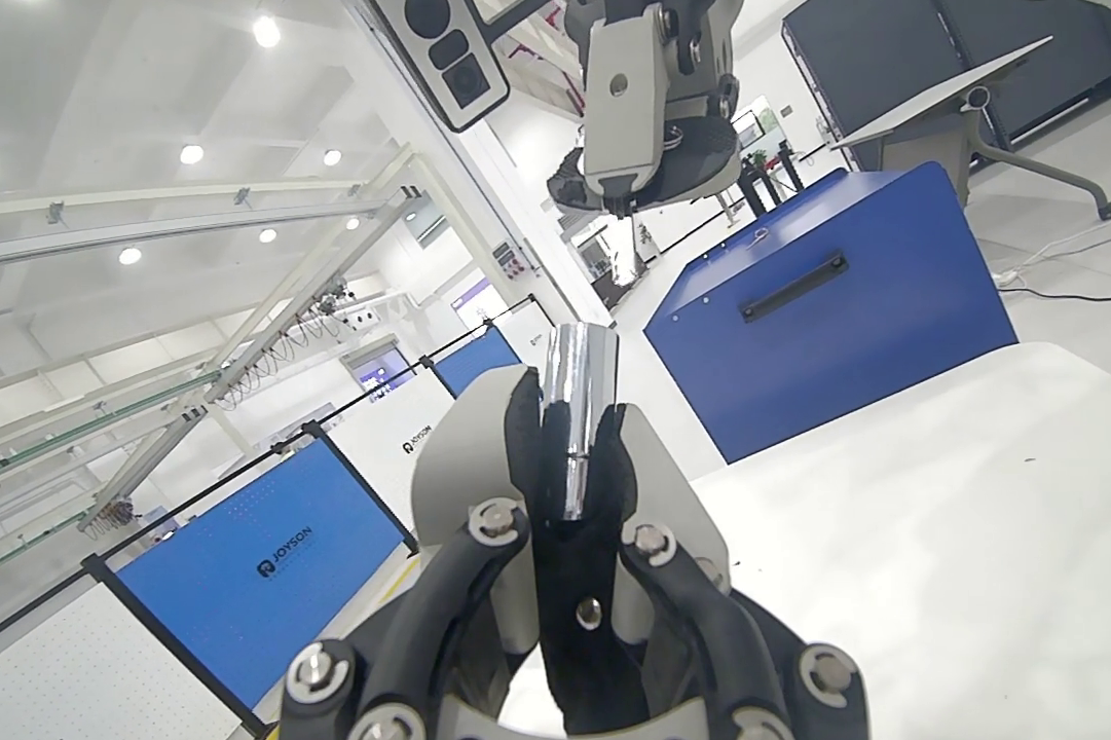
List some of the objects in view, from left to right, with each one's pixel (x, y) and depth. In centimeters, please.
- blue partition panel: [249, 582], 301.2 cm
- white partition panel: [383, 438], 398.3 cm
- blue partition panel: [488, 350], 530.0 cm
- blue metal box: [858, 290], 61.7 cm

